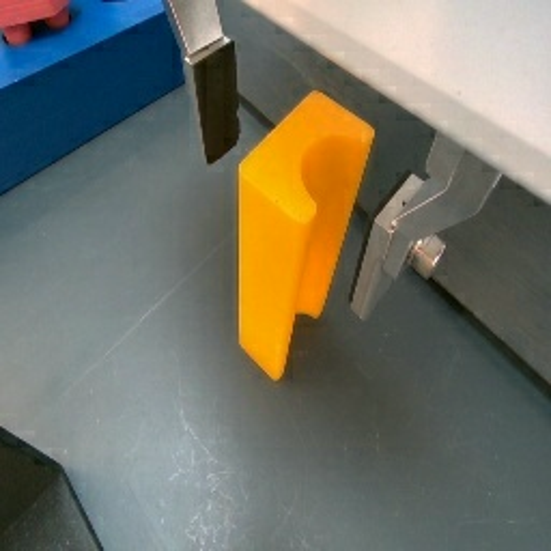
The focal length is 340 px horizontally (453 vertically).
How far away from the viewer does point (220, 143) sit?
161 millimetres

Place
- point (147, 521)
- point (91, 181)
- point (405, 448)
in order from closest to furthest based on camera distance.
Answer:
point (147, 521), point (405, 448), point (91, 181)

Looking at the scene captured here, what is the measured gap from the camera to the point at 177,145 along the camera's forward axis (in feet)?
0.860

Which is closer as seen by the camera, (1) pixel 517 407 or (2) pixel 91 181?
(1) pixel 517 407

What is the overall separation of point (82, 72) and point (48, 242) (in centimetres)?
9.2

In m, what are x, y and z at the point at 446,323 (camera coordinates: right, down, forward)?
(0.111, 0.023, 0.208)

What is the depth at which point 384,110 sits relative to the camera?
224 millimetres

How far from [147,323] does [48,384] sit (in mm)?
55

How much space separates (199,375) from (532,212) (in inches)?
7.79

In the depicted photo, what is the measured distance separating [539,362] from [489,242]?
0.186 feet

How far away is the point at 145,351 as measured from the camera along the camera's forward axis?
0.619 feet

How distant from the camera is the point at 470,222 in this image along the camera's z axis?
201 mm

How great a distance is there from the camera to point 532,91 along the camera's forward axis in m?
0.057

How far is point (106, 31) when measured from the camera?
0.770 ft

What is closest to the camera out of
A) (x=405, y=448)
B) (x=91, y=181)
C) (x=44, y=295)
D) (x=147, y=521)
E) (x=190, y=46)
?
(x=190, y=46)

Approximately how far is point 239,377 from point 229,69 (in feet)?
0.382

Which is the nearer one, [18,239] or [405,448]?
[405,448]

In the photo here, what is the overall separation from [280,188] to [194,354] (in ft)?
0.354

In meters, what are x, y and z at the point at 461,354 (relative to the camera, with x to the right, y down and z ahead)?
(0.116, 0.035, 0.200)

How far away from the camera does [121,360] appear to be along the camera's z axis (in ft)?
0.608

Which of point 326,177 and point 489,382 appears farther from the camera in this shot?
point 489,382

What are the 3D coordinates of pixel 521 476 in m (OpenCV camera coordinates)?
(0.131, 0.078, 0.172)

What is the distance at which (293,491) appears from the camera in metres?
0.163
